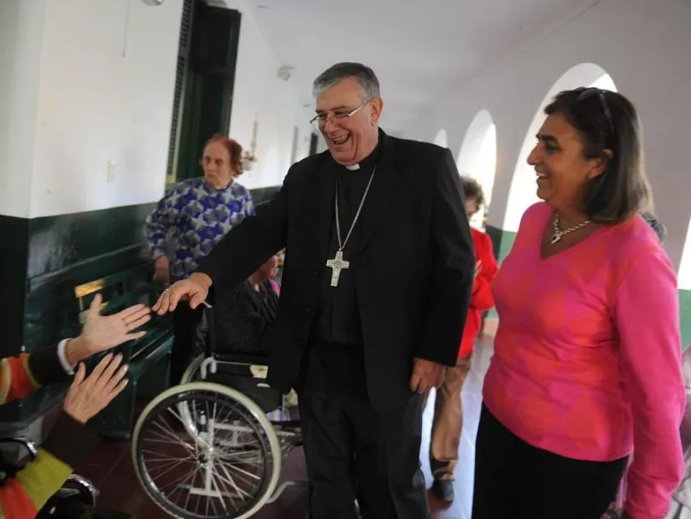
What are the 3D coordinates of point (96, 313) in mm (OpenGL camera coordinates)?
(-628, -136, -1374)

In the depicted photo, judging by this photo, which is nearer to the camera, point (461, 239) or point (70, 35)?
point (461, 239)

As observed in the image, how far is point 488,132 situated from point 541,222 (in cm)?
766

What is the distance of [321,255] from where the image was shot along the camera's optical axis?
1586 millimetres

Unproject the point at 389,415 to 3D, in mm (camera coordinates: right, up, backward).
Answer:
(124, -448, -1603)

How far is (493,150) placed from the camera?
1126cm

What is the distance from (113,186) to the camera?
2874mm

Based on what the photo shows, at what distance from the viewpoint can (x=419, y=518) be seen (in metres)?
1.71

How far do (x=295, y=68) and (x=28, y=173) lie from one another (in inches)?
253

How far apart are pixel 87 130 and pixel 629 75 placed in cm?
332

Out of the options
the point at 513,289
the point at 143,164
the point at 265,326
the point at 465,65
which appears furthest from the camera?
the point at 465,65

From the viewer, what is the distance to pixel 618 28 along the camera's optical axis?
3.91 metres

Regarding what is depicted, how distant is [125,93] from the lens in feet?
9.42

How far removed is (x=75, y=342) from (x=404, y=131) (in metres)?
15.6

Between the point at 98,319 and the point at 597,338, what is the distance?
1.17m

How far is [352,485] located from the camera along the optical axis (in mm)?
1747

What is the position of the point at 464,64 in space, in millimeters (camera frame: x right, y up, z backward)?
(1458, 2399, -6940)

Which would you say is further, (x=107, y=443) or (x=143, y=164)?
(x=143, y=164)

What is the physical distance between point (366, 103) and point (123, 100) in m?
1.86

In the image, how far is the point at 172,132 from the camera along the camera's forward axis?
4.39m

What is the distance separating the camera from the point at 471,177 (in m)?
2.71

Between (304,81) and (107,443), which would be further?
(304,81)

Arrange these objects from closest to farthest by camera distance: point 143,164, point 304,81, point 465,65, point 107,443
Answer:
1. point 107,443
2. point 143,164
3. point 465,65
4. point 304,81
